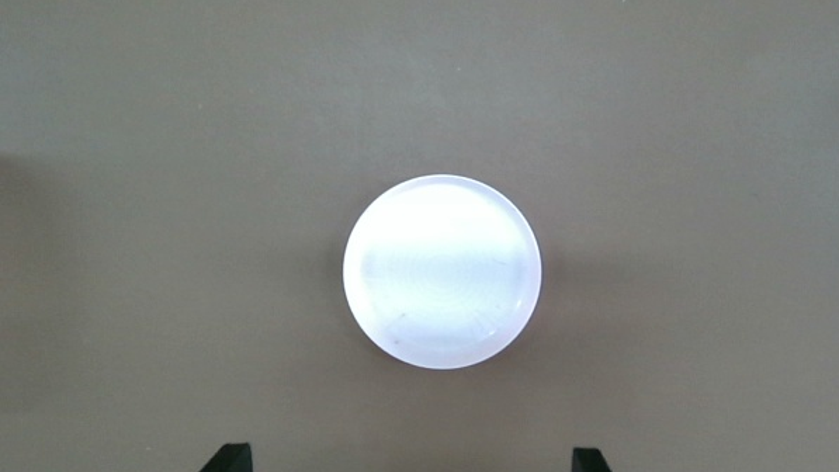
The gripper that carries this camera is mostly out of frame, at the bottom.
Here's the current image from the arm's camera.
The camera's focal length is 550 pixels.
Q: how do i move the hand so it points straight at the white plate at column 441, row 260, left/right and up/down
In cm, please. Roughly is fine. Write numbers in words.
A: Right zero centimetres, up two centimetres.
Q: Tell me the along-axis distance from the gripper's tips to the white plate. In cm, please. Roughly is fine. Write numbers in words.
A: Thirty-six centimetres.
